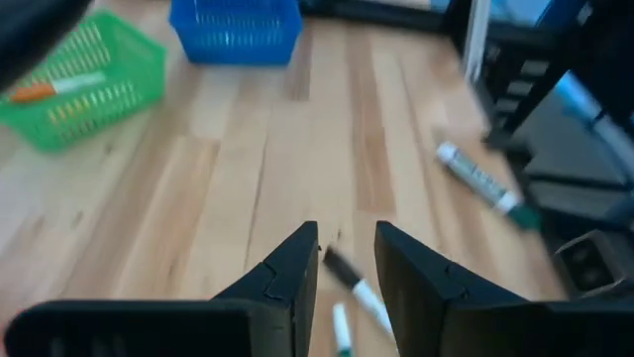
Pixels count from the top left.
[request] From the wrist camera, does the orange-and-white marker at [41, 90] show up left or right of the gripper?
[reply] left
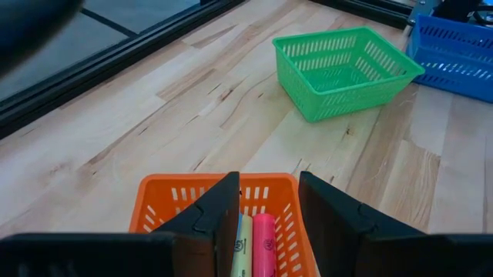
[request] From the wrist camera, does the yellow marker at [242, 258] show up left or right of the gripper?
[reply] left
